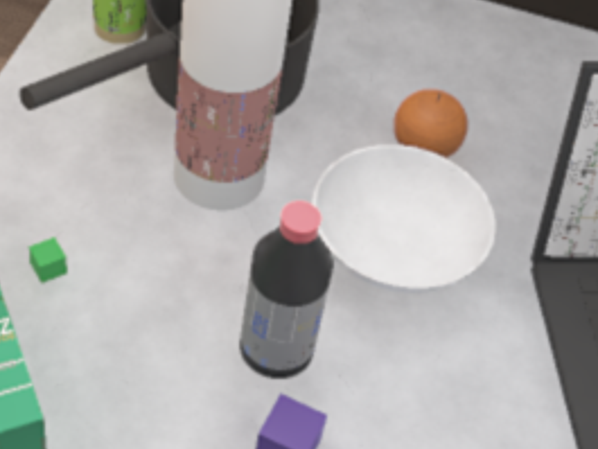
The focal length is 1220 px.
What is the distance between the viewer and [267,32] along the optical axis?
0.972 m

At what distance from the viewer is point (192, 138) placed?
42.14 inches

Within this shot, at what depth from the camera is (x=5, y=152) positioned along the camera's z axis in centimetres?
114.6

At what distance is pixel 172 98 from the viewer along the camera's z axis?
3.929 feet

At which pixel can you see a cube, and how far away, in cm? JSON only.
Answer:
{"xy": [289, 436], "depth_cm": 94.5}

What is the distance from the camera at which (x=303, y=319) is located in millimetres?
960

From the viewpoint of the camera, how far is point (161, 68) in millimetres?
1183

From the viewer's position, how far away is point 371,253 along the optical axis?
1116mm
